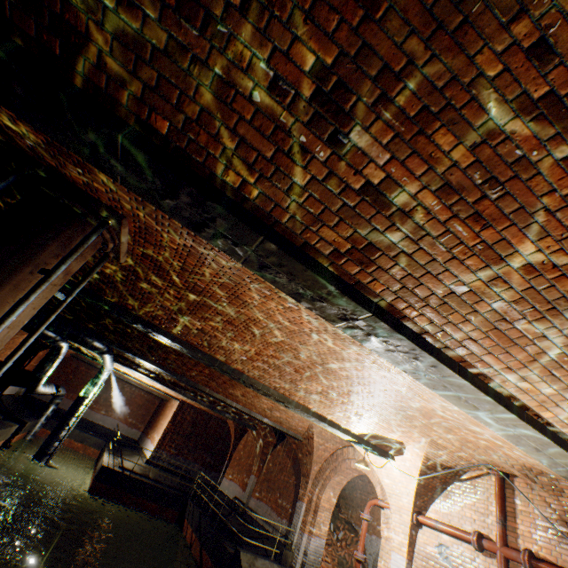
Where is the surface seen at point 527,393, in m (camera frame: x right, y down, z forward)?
(2.73, 1.23, 3.18)

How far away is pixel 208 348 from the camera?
656 centimetres

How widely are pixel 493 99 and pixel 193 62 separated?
1720 mm

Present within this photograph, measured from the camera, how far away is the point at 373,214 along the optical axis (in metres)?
2.15

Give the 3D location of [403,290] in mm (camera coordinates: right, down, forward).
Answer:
(1086, 61, 2584)

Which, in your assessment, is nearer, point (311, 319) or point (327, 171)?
point (327, 171)

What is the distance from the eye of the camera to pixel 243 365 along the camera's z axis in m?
6.72

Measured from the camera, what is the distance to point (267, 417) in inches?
465

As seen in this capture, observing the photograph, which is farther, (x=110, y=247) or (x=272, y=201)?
(x=110, y=247)

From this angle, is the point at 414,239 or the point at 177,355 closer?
the point at 414,239

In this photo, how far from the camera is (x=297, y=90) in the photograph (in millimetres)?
1715

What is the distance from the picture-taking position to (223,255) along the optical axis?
3277 mm

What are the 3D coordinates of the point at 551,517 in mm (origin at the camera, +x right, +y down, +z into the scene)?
(5594, 4889, 5938)

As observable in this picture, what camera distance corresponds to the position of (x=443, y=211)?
2004 mm

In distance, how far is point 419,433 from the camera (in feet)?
22.5

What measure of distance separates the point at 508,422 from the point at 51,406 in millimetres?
25510

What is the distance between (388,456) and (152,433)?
762 inches

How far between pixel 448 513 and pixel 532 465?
3.41 metres

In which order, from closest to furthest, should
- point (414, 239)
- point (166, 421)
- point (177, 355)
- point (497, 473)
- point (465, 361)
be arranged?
point (414, 239), point (465, 361), point (497, 473), point (177, 355), point (166, 421)

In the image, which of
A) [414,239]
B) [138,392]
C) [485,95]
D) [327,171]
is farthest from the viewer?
[138,392]

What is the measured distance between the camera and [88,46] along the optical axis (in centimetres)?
182

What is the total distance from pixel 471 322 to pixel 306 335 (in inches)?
97.3

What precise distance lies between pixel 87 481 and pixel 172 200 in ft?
65.9
